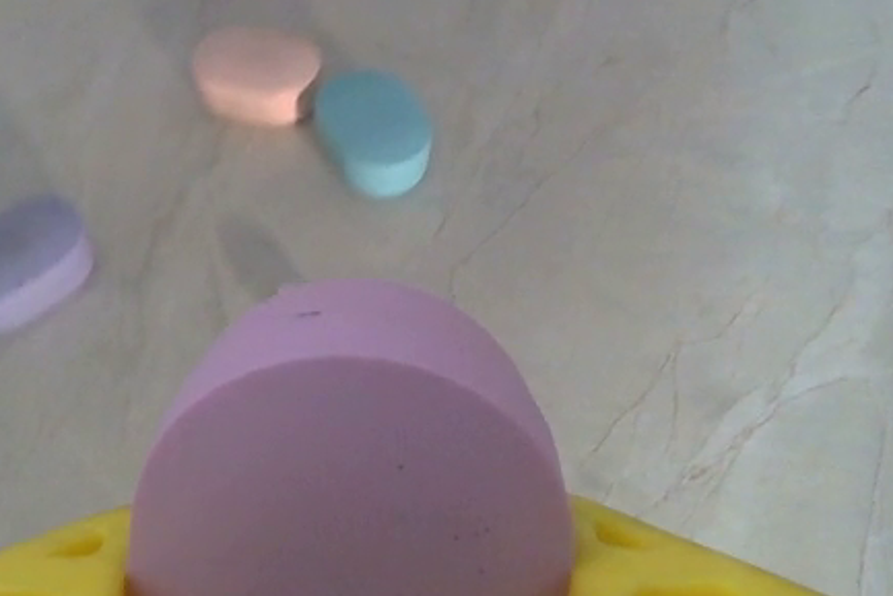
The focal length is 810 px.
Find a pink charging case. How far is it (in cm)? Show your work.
Pixel: (351, 535)
Edge pixels: (133, 510), (568, 510)
Size in pixels = 568 - 133 = 435 px
Physical size ≈ 3.6 cm
Depth = focal length * physical size / size in pixels = 810 * 3.6 / 435 = 6.7 cm
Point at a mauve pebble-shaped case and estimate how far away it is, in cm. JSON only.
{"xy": [21, 265], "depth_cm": 29.9}
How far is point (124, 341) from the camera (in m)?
0.307
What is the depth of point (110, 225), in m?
0.341
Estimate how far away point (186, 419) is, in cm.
6.6
